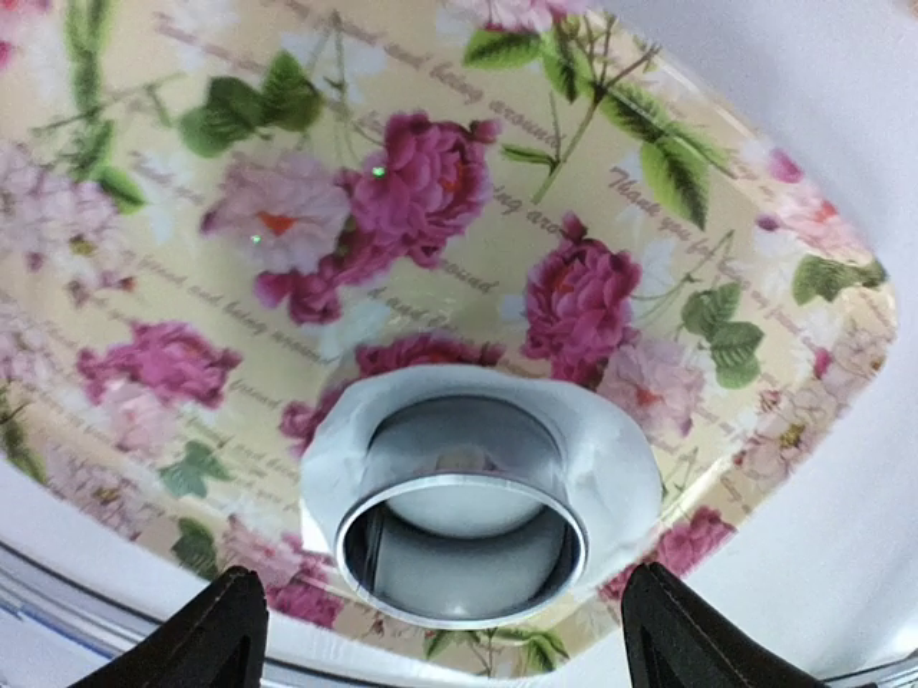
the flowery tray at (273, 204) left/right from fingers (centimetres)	left 4
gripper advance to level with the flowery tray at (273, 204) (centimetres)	5
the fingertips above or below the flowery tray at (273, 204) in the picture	below
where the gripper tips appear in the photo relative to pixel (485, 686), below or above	above
